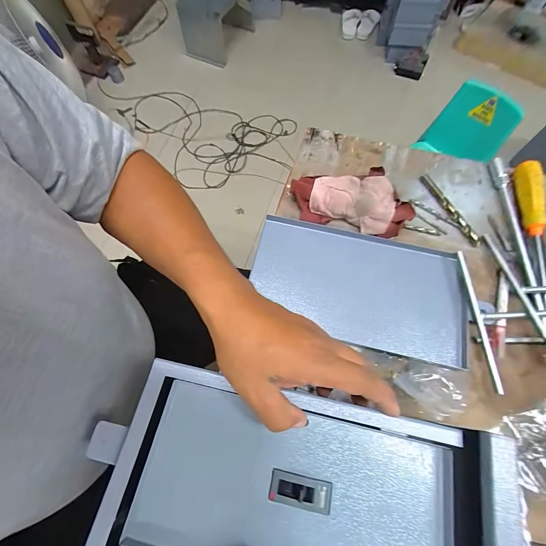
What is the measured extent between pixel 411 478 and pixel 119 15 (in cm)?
294.7

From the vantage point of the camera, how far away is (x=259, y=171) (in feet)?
4.32

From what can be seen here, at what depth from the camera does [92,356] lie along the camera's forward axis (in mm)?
262

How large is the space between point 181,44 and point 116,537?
2557 mm

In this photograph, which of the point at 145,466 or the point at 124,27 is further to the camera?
the point at 124,27

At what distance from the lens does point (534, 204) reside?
0.40m

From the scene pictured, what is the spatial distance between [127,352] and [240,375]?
16.8 centimetres

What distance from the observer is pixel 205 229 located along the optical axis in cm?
30.1

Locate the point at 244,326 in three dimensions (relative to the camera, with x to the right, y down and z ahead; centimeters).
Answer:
(-2.3, 4.3, 22.2)

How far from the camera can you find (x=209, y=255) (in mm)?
264

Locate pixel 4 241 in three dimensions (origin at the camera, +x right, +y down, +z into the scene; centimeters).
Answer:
(-17.4, -2.0, 17.8)

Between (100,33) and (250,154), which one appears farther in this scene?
(100,33)

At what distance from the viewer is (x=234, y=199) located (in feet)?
4.08

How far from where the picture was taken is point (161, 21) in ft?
6.32

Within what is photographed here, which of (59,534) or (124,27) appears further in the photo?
(124,27)

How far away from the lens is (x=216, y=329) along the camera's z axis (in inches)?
8.92

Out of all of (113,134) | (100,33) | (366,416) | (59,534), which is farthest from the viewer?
(100,33)

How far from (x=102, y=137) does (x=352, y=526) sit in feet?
1.33

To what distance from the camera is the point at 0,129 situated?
0.603 feet

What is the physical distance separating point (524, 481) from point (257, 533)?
28.8cm

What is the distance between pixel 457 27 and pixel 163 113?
6.336 ft

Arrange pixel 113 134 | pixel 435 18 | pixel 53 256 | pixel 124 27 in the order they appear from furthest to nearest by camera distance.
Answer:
pixel 124 27 → pixel 435 18 → pixel 113 134 → pixel 53 256

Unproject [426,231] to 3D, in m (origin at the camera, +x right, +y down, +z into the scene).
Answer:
(0.231, -0.061, 0.424)
